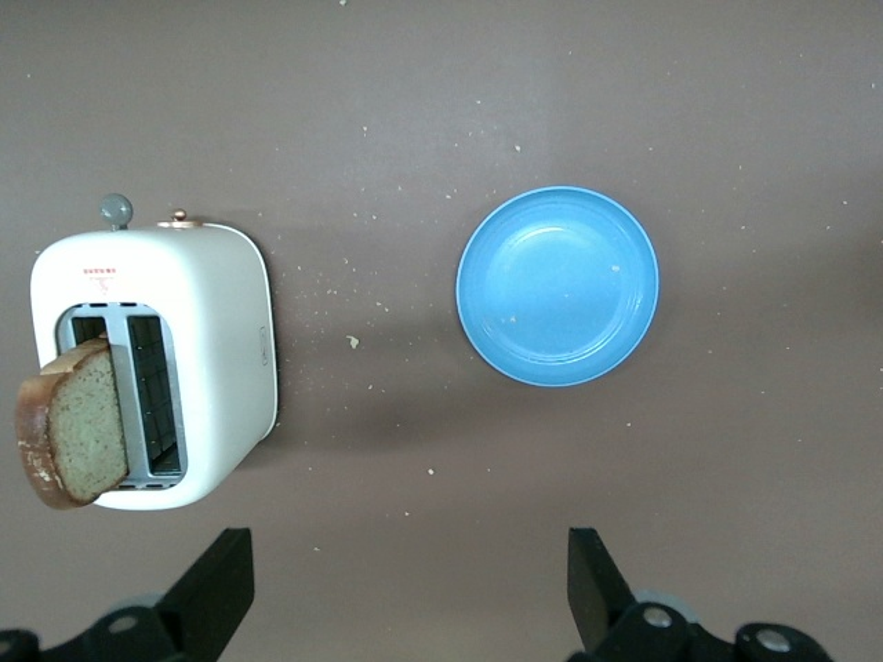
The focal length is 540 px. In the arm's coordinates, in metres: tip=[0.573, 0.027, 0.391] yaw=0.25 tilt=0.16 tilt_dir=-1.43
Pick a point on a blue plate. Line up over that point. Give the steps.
Blue plate: pixel (559, 272)
Going straight down, the gripper lands at: (442, 303)
Offset right in the image ~ 0.119 m
Offset up in the image ~ 0.030 m
Image right, in the arm's axes = (cos(yaw), sin(yaw)) = (cos(0.25), sin(0.25)) = (0.969, 0.247)
Image up, in the arm's axes = (-sin(yaw), cos(yaw)) = (-0.247, 0.969)
Move = offset right * image right + offset up * image up = 0.119 * (0.969, 0.247) + 0.030 * (-0.247, 0.969) = (0.108, 0.058) m
Target = tip + move = (0.573, 0.027) + (0.108, 0.058) = (0.681, 0.085) m
Distance to move = sqrt(0.108**2 + 0.058**2) = 0.123 m
Lined up before the move (within 0.02 m)? 0.123 >= 0.02, so no
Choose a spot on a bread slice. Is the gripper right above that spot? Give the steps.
Bread slice: pixel (69, 424)
Going straight down, the gripper lands at: (442, 303)
Offset right in the image ~ -0.246 m
Offset up in the image ~ -0.039 m
Image right, in the arm's axes = (cos(yaw), sin(yaw)) = (cos(0.25), sin(0.25)) = (0.969, 0.247)
Image up, in the arm's axes = (-sin(yaw), cos(yaw)) = (-0.247, 0.969)
Move = offset right * image right + offset up * image up = -0.246 * (0.969, 0.247) + (-0.039) * (-0.247, 0.969) = (-0.229, -0.099) m
Target = tip + move = (0.573, 0.027) + (-0.229, -0.099) = (0.344, -0.072) m
Distance to move = sqrt((-0.229)**2 + (-0.099)**2) = 0.249 m
Lined up (within 0.02 m)? 0.249 >= 0.02, so no
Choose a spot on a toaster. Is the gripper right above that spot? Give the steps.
Toaster: pixel (175, 290)
Going straight down, the gripper lands at: (442, 303)
Offset right in the image ~ -0.189 m
Offset up in the image ~ 0.042 m
Image right, in the arm's axes = (cos(yaw), sin(yaw)) = (cos(0.25), sin(0.25)) = (0.969, 0.247)
Image up, in the arm's axes = (-sin(yaw), cos(yaw)) = (-0.247, 0.969)
Move = offset right * image right + offset up * image up = -0.189 * (0.969, 0.247) + 0.042 * (-0.247, 0.969) = (-0.194, -0.006) m
Target = tip + move = (0.573, 0.027) + (-0.194, -0.006) = (0.379, 0.021) m
Distance to move = sqrt((-0.194)**2 + (-0.006)**2) = 0.194 m
Lined up (within 0.02 m)? 0.194 >= 0.02, so no
